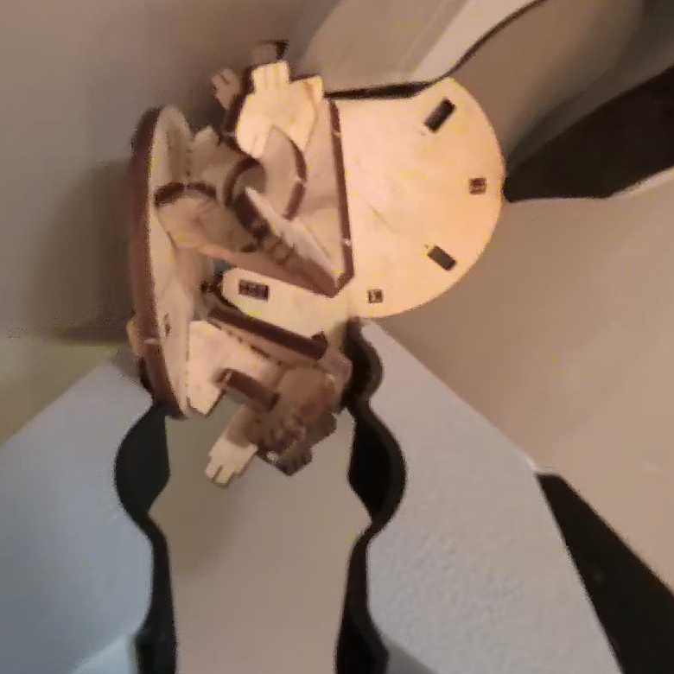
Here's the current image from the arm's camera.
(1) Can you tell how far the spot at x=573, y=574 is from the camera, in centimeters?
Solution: Roughly 7.9 centimeters from the viewpoint.
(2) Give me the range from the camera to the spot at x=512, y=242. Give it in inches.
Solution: I'd estimate 6.3 inches.
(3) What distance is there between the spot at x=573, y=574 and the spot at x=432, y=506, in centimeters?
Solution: approx 1.7 centimeters
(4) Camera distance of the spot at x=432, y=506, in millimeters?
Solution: The depth is 87 millimeters.
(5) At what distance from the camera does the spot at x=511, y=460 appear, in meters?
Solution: Roughly 0.097 meters.
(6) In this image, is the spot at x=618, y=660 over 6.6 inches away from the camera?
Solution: no
